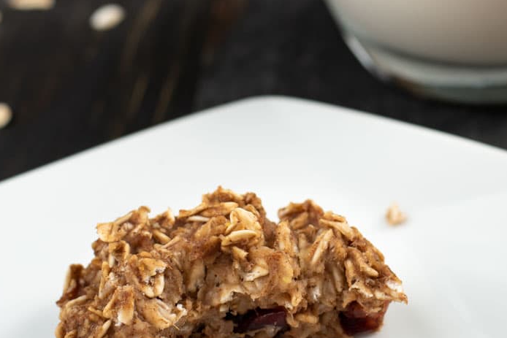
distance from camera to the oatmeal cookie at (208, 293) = 348 mm
